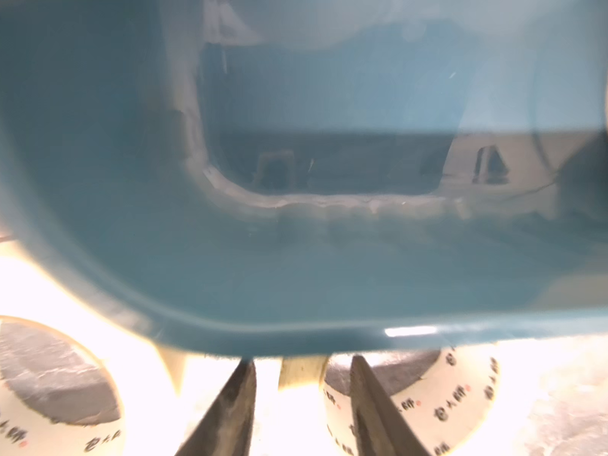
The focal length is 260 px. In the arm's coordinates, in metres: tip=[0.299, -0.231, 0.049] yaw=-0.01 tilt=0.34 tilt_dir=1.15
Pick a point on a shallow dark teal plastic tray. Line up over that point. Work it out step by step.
Shallow dark teal plastic tray: pixel (312, 176)
Spot straight below the gripper: (299, 367)
Offset right in the picture ≈ 0.011 m
Offset up in the picture ≈ 0.067 m
Picture right, in the arm's axes = (cos(yaw), sin(yaw)) = (cos(-0.01), sin(-0.01)) = (1.000, -0.010)
Picture up, in the arm's axes = (-sin(yaw), cos(yaw)) = (0.010, 1.000)
Move = offset right × picture right + offset up × picture up = 0.011 × (1.000, -0.010) + 0.067 × (0.010, 1.000) = (0.012, 0.067) m
New position = tip + move = (0.299, -0.231) + (0.012, 0.067) = (0.311, -0.164) m
Distance to move = √(0.012² + 0.067²) = 0.068 m
Lined up before moving (within 0.02 m)? 0.068 ≥ 0.02, so no
